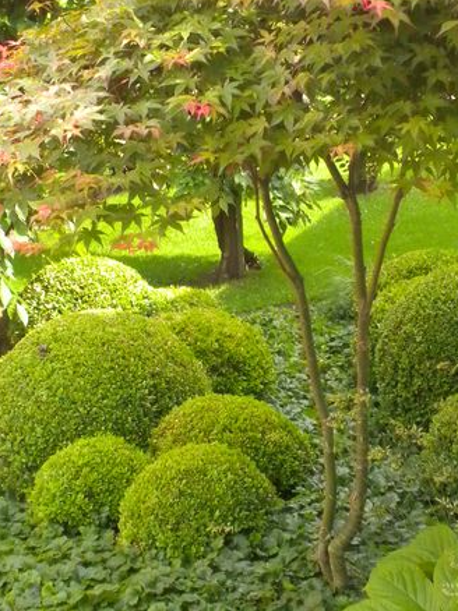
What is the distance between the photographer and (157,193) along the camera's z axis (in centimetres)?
325

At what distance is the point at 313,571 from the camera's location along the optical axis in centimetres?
393

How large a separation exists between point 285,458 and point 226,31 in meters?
2.03

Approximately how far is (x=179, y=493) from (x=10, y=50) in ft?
5.95

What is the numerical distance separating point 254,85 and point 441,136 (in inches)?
20.1

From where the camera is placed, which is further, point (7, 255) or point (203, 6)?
point (7, 255)

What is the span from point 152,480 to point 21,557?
595 millimetres

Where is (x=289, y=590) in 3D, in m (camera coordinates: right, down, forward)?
(0.20, 0.96, 3.79)

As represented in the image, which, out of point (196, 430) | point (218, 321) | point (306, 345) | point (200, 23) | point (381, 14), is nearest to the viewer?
point (381, 14)

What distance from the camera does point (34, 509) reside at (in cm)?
451

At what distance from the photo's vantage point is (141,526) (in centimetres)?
412

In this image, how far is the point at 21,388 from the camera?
15.9 ft

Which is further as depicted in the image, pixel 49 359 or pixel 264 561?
pixel 49 359

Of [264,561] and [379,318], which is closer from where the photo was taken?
[264,561]

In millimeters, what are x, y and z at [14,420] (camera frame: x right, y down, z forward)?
(-911, 490, 4778)

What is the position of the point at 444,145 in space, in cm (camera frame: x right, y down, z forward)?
(60, -45, 319)

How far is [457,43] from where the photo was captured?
2.85m

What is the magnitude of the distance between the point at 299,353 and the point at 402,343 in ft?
4.36

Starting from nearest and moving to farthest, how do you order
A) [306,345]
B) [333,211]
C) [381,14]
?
[381,14]
[306,345]
[333,211]

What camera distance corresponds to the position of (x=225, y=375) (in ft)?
18.1

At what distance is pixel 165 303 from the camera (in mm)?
6067

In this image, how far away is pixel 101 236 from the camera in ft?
11.7

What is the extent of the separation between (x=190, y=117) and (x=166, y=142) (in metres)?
0.09
